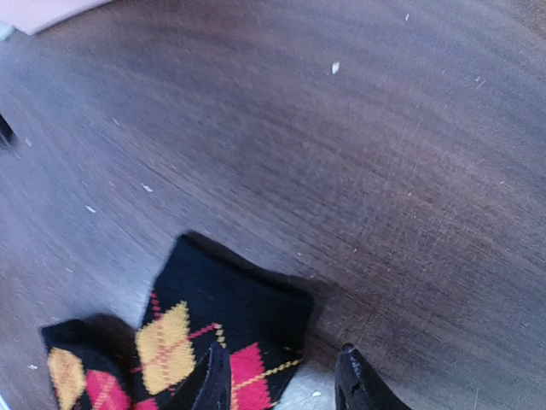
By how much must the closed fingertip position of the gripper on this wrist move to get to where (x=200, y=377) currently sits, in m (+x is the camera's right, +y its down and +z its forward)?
(-0.023, -0.006, -0.023)

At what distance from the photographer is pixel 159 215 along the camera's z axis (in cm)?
13.9

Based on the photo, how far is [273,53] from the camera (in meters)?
0.136

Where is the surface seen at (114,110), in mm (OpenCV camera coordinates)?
(-104, -59, 158)

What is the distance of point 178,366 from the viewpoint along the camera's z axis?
0.119m

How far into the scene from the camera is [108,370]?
0.398 feet

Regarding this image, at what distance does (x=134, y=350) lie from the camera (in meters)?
0.133

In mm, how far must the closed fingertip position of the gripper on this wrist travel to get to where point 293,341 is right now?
23

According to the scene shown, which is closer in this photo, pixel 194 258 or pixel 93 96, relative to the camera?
pixel 194 258

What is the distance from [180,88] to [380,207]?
12.1 centimetres

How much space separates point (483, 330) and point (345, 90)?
0.415 feet

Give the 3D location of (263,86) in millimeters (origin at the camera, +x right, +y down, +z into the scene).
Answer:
(-7, -57, 135)

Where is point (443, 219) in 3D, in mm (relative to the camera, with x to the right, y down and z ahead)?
(70, 7, 108)

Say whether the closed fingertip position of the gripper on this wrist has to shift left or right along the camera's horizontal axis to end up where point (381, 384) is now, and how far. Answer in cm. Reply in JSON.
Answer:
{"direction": "right", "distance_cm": 2.6}

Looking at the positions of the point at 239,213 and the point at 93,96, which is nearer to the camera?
the point at 239,213

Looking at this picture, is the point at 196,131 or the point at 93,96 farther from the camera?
the point at 93,96

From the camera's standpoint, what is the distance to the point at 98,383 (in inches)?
4.83

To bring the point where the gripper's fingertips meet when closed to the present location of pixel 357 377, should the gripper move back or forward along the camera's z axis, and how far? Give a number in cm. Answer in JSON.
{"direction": "back", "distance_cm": 2.4}

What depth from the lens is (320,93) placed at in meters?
0.127

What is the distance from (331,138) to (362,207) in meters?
0.033

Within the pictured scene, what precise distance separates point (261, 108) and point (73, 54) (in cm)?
19.7

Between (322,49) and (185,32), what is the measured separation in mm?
88

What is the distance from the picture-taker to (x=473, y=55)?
111 millimetres

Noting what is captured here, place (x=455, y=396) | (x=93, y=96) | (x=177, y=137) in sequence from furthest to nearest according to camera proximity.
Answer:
(x=93, y=96) → (x=177, y=137) → (x=455, y=396)

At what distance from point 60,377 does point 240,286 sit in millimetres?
149

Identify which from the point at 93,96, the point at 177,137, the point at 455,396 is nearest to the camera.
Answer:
the point at 455,396

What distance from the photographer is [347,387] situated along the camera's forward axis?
0.256 feet
